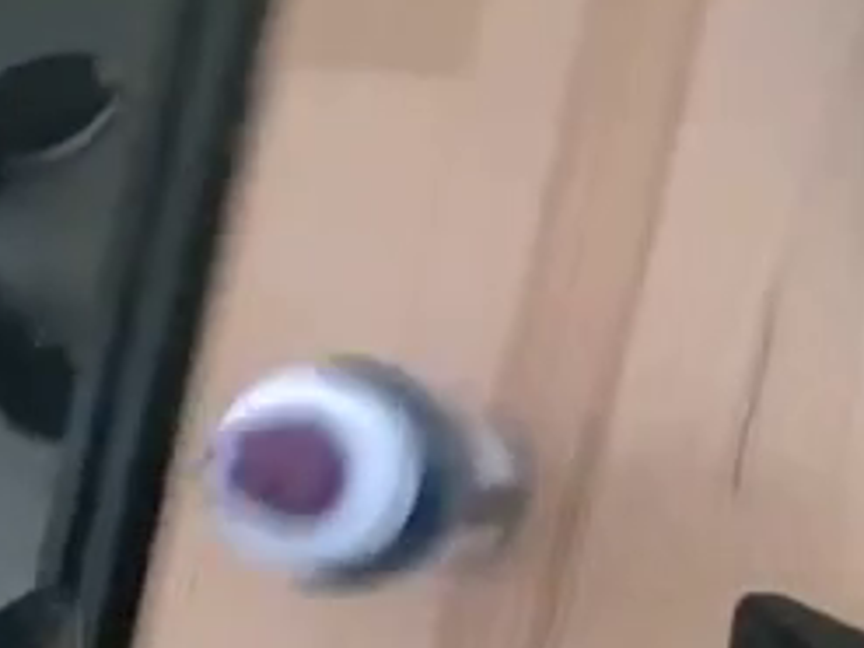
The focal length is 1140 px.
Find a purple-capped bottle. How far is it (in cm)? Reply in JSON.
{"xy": [365, 485], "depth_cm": 15.0}
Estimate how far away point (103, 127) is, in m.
1.011
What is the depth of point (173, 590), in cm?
26.6
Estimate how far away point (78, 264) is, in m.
1.009
